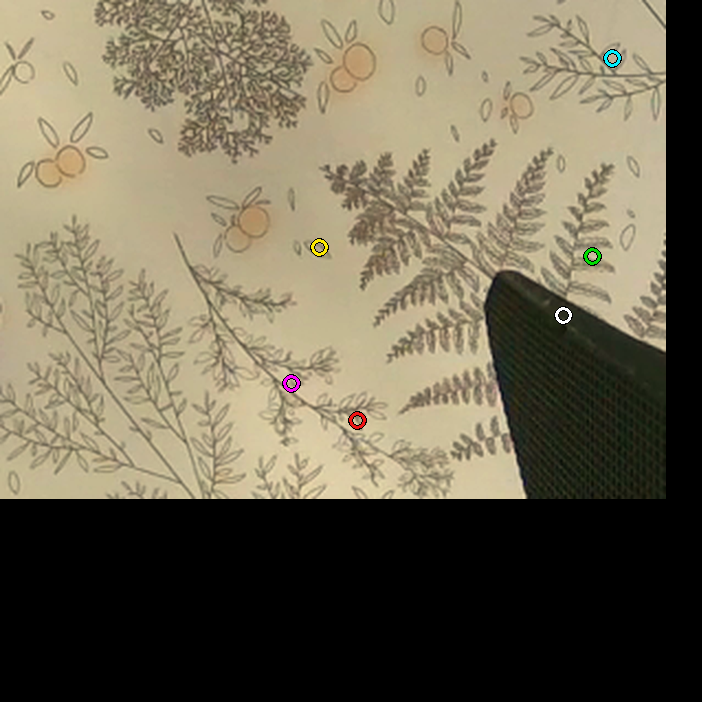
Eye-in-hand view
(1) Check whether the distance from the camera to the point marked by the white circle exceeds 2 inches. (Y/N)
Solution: Y
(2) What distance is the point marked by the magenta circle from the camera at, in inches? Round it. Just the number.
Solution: 11
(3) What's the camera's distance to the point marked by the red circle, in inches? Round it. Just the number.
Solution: 11
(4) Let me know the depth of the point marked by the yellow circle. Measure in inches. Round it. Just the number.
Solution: 11
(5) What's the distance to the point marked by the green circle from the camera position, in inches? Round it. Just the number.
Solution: 11
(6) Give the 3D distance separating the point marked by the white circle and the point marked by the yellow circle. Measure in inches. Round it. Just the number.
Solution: 6
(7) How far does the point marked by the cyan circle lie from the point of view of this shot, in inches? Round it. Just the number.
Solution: 11
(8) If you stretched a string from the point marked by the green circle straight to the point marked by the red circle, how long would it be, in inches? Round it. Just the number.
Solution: 4
